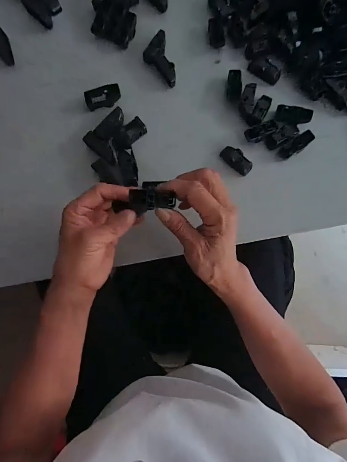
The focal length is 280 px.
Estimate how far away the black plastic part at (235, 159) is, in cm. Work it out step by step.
Opposite edges: (224, 148), (249, 172)
Actual size: about 4.7 cm
Size in pixels = sqrt((249 - 224)^2 + (172 - 148)^2) = 35 px
Depth = focal length * actual size / size in pixels = 280 * 4.7 / 35 = 37.6 cm
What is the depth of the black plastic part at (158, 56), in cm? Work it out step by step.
Opposite edges: (157, 32), (174, 87)
Actual size: about 8.1 cm
Size in pixels = sqrt((174 - 157)^2 + (87 - 32)^2) = 58 px
Depth = focal length * actual size / size in pixels = 280 * 8.1 / 58 = 39.1 cm
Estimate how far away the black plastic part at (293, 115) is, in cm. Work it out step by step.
Opposite edges: (275, 111), (312, 118)
Actual size: about 5.1 cm
Size in pixels = sqrt((312 - 275)^2 + (118 - 111)^2) = 38 px
Depth = focal length * actual size / size in pixels = 280 * 5.1 / 38 = 37.6 cm
